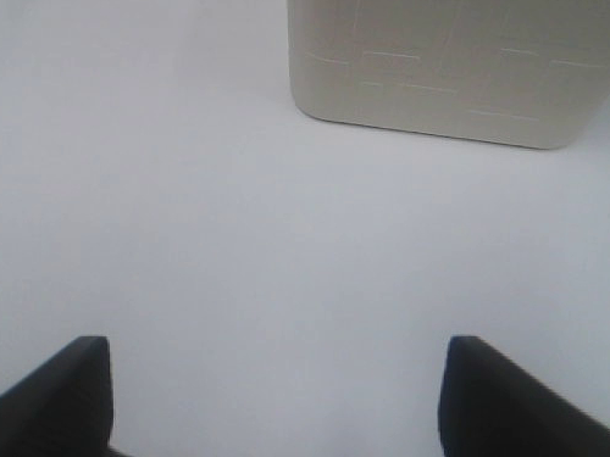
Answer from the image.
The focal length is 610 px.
checking depth order, the spot at (208, 234) or the spot at (375, 438) nearer the camera? Answer in a sentence.
=> The spot at (375, 438) is nearer.
What is the distance between the camera and the beige basket at (459, 49)? Tell me briefly.
=> Roughly 349 millimetres.
Can you tell how far the spot at (258, 274) is from the camera? Tell me briefly.
=> Depth: 357 millimetres.
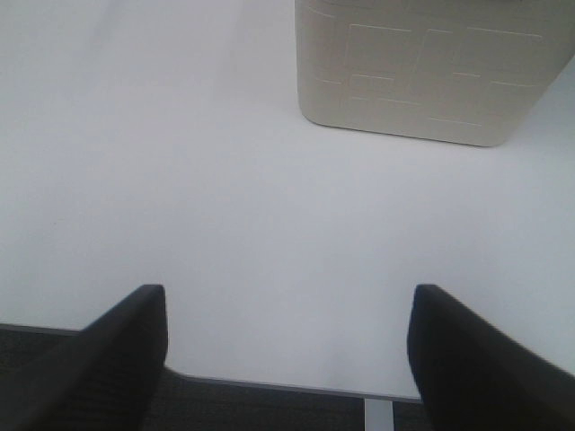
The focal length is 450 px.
checking depth order, the beige basket at (422, 73) or the spot at (138, 27) nearer the camera? Answer in a sentence.
=> The beige basket at (422, 73) is nearer.
What is the distance between the camera and the spot at (4, 396)? Tell me briefly.
=> Roughly 68 millimetres.
Can you tell how far the spot at (463, 356) is from the camera? Tell me briefly.
=> Depth: 90 millimetres.
